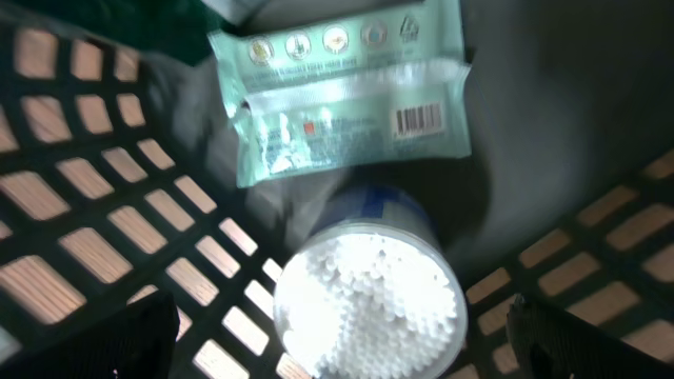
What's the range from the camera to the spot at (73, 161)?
Roughly 15.1cm.
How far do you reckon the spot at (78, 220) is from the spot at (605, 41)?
roughly 25.5cm
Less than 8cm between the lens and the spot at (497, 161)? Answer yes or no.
no
